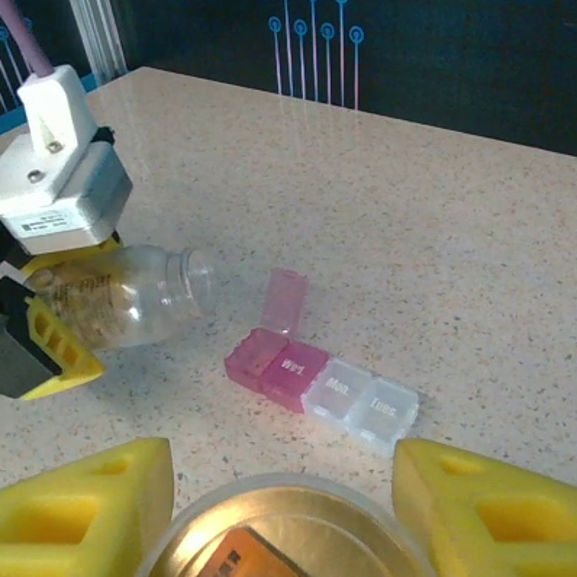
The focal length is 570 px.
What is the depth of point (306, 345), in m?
0.35
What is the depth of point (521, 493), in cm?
7.1
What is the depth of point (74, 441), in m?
0.34
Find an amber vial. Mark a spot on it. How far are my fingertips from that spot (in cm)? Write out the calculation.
Where the fingertips would meet: at (284, 468), depth ≈ 9.3 cm
Amber vial: at (126, 297), depth ≈ 26.8 cm
Ahead = object depth - fingertip depth = 26.8 - 9.3 = 17.5 cm
Right of the fingertips ≈ -7.2 cm
Down from the fingertips ≈ -1.6 cm
Distance = sqrt(ahead^2 + right^2 + down^2) = sqrt(17.5^2 + (-7.2)^2 + (-1.6)^2) = 19.0 cm
